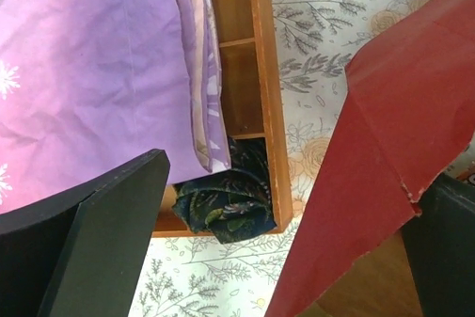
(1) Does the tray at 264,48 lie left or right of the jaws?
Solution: left
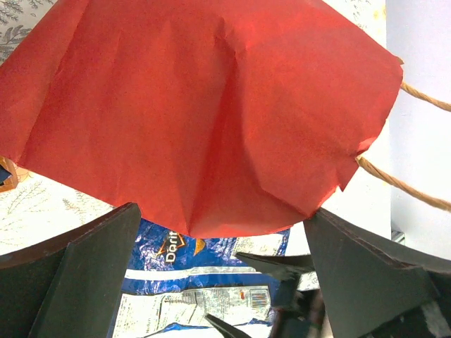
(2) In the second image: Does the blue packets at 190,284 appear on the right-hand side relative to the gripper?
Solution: no
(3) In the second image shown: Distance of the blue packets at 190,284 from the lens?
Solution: 395 millimetres
